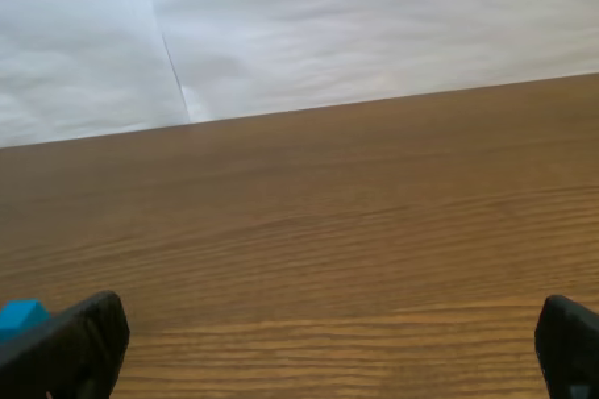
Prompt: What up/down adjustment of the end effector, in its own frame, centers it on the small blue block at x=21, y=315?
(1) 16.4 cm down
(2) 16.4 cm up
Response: 1

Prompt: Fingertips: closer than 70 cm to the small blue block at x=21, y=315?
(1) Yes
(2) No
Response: 1

